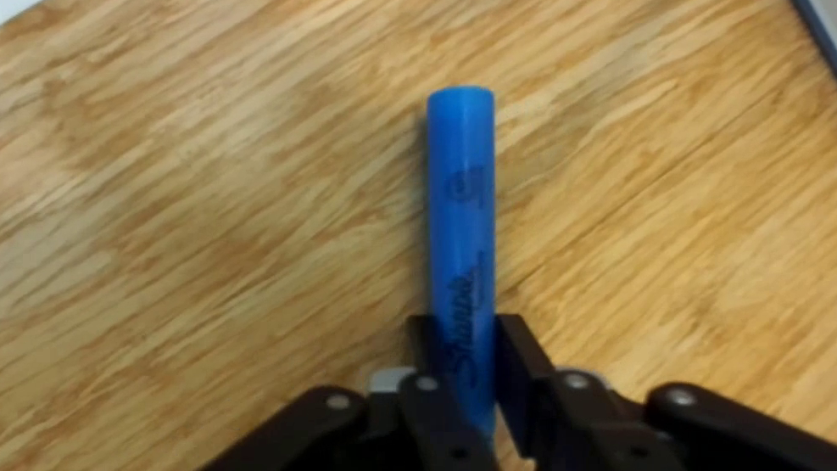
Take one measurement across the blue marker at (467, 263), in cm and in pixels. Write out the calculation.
Actual size: about 1.6 cm
Opposite edges: (430, 263), (494, 263)
Size in the image = 494 - 430 = 64 px
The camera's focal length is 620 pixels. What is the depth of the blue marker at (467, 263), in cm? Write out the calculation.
Depth = focal length * actual size / size in the image = 620 * 1.6 / 64 = 15.5 cm
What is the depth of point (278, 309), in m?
0.169
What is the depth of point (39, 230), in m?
0.160
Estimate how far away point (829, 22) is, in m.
0.193
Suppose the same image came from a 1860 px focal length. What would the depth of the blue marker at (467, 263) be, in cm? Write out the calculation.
Depth = focal length * actual size / size in the image = 1860 * 1.6 / 64 = 46.5 cm
